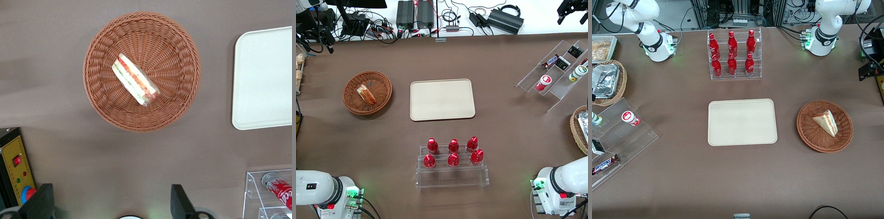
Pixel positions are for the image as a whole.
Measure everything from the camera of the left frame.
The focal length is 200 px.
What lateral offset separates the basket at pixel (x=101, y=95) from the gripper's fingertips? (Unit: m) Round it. 0.06 metres to the left
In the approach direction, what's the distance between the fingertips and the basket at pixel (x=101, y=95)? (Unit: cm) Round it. 40 centimetres
